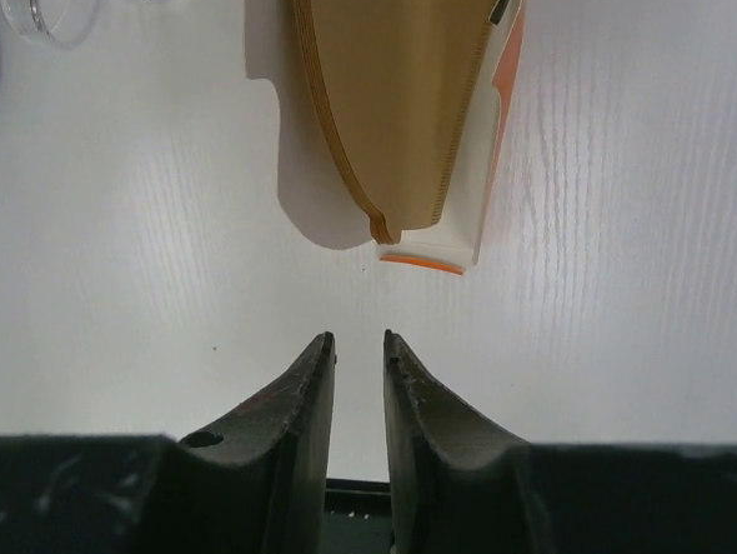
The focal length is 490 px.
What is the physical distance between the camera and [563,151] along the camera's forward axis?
0.742 ft

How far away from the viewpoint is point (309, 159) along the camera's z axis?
245mm

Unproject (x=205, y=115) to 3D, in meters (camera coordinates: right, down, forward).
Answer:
(-0.082, -0.081, 0.244)

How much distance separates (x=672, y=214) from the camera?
229 mm

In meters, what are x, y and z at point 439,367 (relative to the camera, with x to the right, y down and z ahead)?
(0.040, 0.051, 0.278)

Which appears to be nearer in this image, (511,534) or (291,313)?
(511,534)

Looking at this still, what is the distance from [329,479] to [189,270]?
0.162 metres

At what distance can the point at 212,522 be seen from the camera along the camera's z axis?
1.78 inches

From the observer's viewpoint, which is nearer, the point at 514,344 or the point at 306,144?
the point at 306,144

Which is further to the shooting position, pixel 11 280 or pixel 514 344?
pixel 11 280

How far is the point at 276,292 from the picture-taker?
0.902ft

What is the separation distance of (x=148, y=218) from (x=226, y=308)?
6.6 cm

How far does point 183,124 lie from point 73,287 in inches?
5.00

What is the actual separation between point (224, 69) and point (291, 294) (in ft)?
0.392

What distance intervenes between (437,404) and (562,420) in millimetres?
220

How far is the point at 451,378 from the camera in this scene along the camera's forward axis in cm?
27.9

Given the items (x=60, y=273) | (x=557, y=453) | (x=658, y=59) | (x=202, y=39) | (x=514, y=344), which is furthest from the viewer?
(x=60, y=273)

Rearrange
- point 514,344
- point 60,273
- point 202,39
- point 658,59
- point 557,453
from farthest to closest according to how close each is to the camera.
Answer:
point 60,273
point 514,344
point 202,39
point 658,59
point 557,453

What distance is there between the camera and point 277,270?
0.270 metres

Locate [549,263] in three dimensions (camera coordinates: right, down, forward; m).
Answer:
(0.091, -0.007, 0.246)

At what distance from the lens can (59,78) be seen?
0.813ft

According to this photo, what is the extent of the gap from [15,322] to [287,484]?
1.060 ft

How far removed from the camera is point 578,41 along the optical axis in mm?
209
